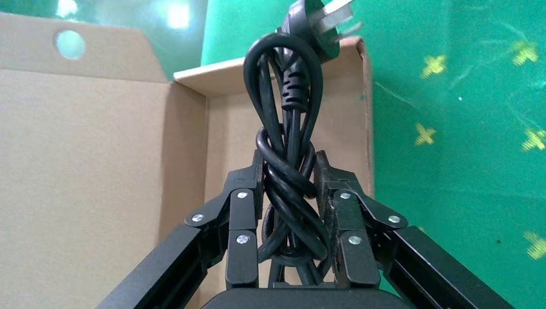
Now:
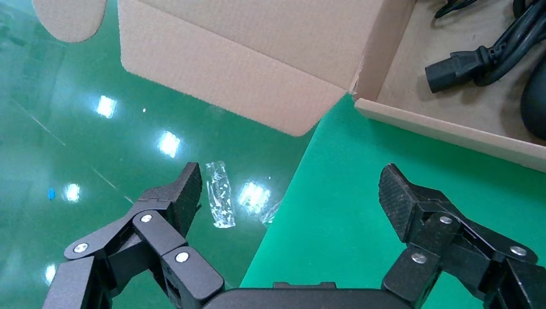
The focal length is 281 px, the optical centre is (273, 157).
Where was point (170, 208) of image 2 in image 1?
on the gripper
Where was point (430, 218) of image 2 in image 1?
on the gripper
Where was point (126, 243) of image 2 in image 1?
on the gripper
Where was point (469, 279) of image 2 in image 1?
on the gripper
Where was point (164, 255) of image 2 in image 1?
on the gripper
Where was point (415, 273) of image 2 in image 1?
on the gripper
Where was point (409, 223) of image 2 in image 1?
on the gripper
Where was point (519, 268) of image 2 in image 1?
on the gripper
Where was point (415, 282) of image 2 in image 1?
on the gripper
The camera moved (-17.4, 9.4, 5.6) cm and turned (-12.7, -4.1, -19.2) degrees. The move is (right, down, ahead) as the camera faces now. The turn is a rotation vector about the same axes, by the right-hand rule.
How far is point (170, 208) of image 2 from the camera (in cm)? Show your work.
In image 1: it moves with the camera, so can't triangulate
Depth by eye ≈ 11.5 cm
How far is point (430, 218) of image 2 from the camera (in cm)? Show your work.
In image 1: it moves with the camera, so can't triangulate
Depth by eye ≈ 10.3 cm
